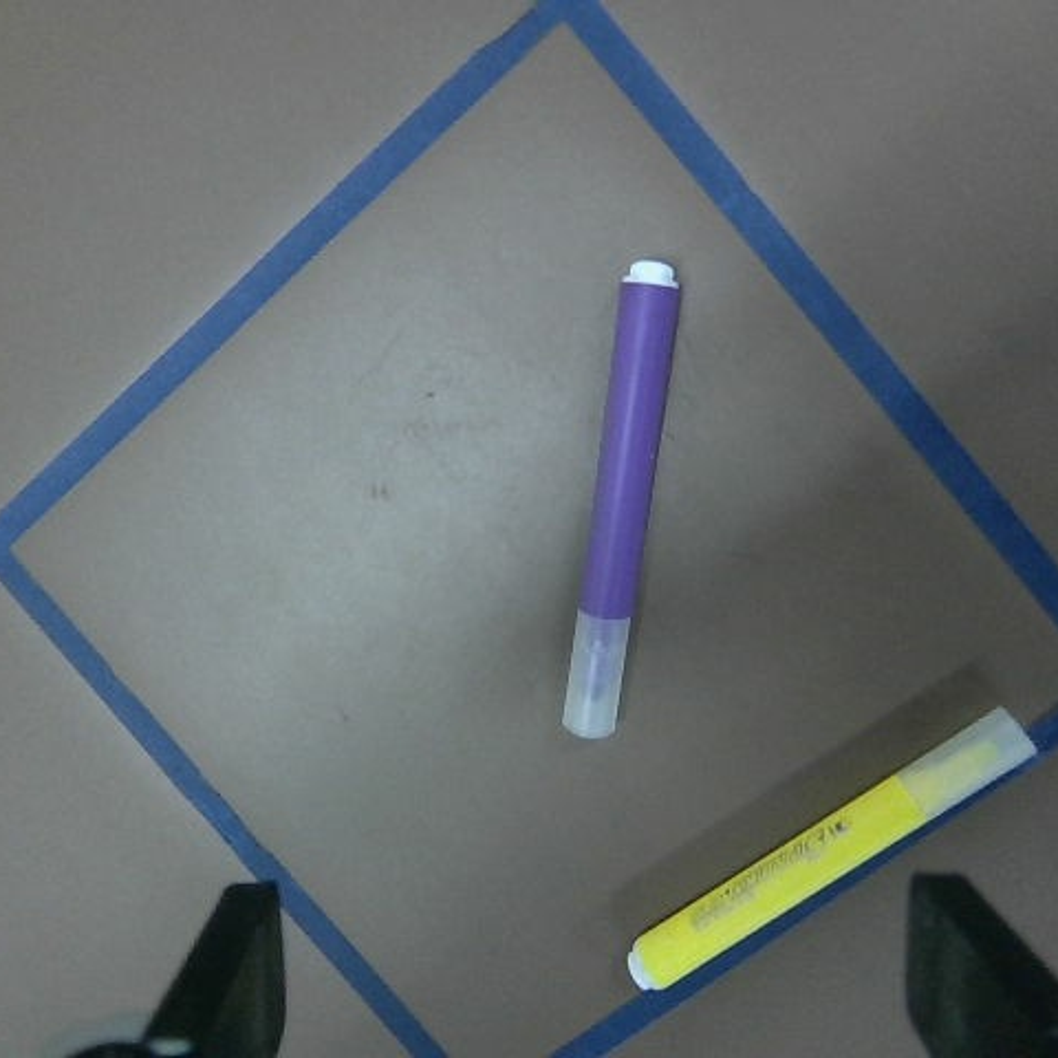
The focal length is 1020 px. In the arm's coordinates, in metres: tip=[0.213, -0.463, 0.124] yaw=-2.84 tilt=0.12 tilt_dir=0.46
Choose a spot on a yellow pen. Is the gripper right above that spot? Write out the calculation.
Yellow pen: pixel (990, 748)
Spot straight below the gripper: (609, 668)
Gap right in the image ≈ 0.104 m
Gap up in the image ≈ -0.021 m
Image right, in the arm's axes = (cos(yaw), sin(yaw)) = (cos(-2.84), sin(-2.84)) = (-0.955, -0.297)
Image up, in the arm's axes = (-sin(yaw), cos(yaw)) = (0.297, -0.955)
Move = gap right · image right + gap up · image up = 0.104 · (-0.955, -0.297) + (-0.021) · (0.297, -0.955) = (-0.106, -0.011) m
New position = tip + move = (0.213, -0.463) + (-0.106, -0.011) = (0.107, -0.474) m
Length of the move = √((-0.106)² + (-0.011)²) = 0.107 m
Lined up (within 0.02 m)? 0.107 ≥ 0.02, so no
